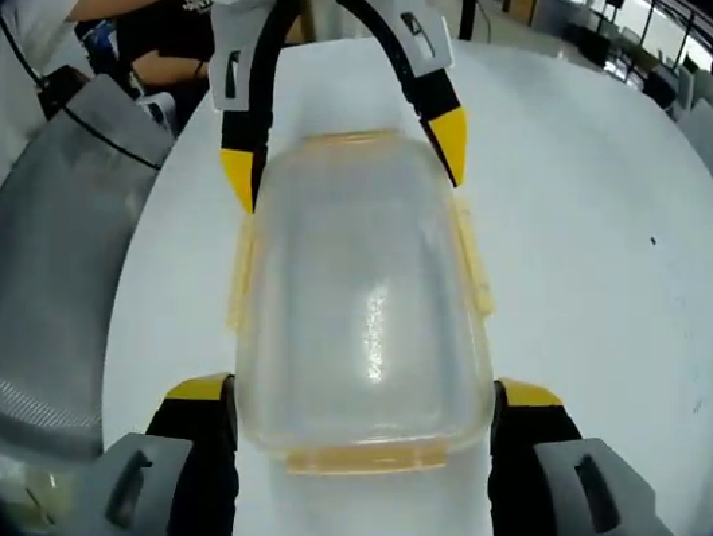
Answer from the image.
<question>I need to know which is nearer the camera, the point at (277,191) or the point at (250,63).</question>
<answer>point at (250,63)</answer>
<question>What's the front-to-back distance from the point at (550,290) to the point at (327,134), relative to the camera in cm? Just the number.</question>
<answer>9.5</answer>
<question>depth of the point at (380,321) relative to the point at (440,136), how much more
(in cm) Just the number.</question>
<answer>2.7</answer>
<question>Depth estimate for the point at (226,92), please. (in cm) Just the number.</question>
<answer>11.5</answer>
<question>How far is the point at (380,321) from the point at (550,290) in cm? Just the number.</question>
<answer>14.1</answer>
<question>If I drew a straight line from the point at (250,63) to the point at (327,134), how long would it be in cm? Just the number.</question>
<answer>17.9</answer>
